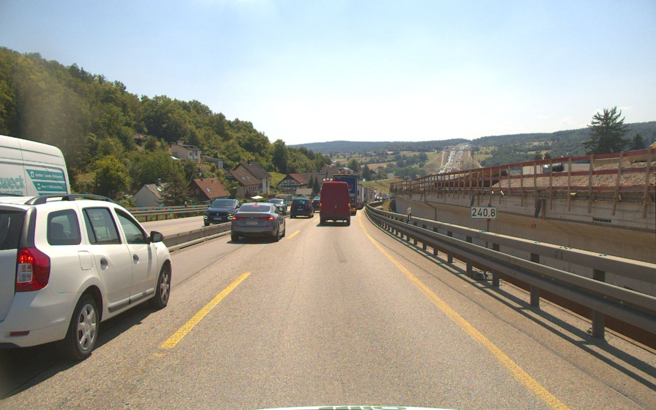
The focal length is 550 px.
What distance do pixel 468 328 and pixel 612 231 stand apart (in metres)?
14.6

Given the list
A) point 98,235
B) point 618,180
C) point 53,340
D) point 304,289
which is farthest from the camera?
point 618,180

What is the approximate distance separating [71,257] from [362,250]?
12776 mm

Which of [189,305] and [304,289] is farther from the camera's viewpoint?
[304,289]

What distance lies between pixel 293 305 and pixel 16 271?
4.38m

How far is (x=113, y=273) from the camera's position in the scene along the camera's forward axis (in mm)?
5880

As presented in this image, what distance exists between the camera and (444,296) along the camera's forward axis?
905 cm

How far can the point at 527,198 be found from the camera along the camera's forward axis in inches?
1005

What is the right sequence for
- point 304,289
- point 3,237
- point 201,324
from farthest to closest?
point 304,289 > point 201,324 > point 3,237

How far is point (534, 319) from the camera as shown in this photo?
24.2ft

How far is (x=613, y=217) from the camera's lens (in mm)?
18213

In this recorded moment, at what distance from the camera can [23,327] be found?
4237 mm

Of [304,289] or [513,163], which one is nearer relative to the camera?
[304,289]

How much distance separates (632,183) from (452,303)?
475 inches

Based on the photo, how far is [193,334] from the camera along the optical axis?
624 centimetres

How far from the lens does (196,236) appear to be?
19.6 metres

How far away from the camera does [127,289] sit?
638cm

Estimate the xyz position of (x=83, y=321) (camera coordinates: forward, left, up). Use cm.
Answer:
(528, 239, -109)

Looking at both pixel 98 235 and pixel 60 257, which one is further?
pixel 98 235

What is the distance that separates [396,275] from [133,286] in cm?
647

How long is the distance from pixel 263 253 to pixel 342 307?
852 cm

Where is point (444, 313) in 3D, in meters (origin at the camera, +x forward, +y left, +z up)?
(7.70, -1.56, -1.49)

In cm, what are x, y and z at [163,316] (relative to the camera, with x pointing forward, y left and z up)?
(735, 226, -146)
